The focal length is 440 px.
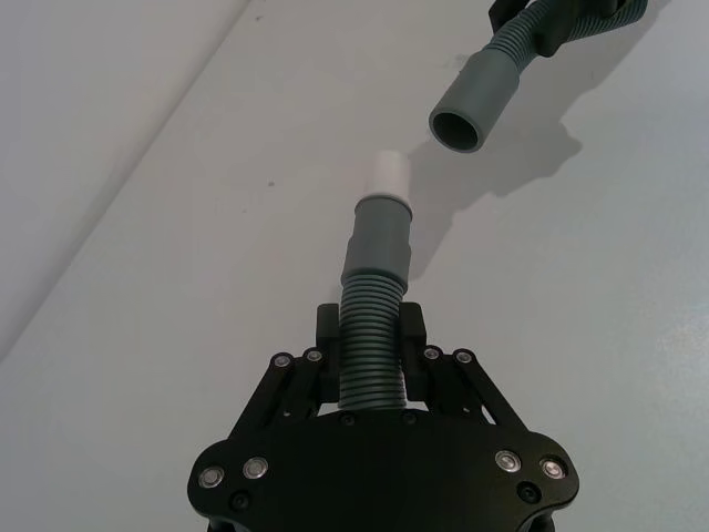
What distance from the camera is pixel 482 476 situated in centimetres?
8.6

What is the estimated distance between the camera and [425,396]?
5.23 inches

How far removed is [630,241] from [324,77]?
27.9cm

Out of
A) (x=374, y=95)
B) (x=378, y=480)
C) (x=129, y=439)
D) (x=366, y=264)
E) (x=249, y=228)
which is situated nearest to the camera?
(x=378, y=480)

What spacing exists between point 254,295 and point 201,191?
110 millimetres

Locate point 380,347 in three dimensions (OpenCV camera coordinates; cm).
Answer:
(0.9, 2.6, 14.3)

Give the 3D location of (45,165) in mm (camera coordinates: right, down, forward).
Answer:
(-230, -76, 322)

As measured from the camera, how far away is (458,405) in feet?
0.381

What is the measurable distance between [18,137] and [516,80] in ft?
1.072

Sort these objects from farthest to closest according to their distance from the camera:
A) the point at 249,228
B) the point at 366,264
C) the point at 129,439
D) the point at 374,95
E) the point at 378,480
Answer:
the point at 374,95, the point at 249,228, the point at 129,439, the point at 366,264, the point at 378,480

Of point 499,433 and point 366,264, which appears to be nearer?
point 499,433

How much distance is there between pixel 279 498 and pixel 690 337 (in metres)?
0.194

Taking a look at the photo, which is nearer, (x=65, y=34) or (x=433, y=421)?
(x=433, y=421)

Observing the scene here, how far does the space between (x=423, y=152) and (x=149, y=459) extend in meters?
0.242

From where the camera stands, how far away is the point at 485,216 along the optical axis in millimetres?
256

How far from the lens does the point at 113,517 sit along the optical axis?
0.186 metres

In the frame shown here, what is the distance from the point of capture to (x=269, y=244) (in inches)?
10.63

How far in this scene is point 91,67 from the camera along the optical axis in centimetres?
35.5

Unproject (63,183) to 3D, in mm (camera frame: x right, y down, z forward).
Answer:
(-226, -66, 336)

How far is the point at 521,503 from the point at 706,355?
0.157 metres

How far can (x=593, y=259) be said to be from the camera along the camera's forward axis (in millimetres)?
225

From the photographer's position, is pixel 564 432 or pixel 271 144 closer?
pixel 564 432

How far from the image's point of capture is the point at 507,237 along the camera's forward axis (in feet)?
0.799
